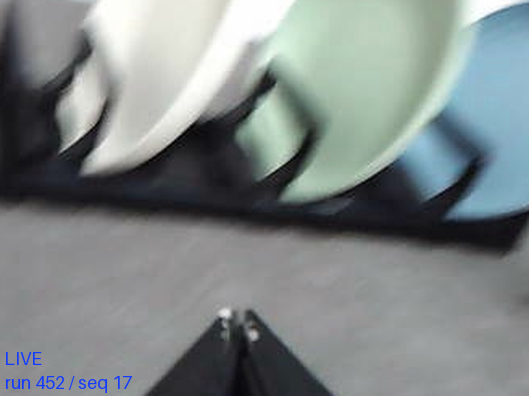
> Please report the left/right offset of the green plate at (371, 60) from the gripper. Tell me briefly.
Looks like 3.7 in right.
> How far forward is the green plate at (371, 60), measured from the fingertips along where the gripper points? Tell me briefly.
16.2 in.
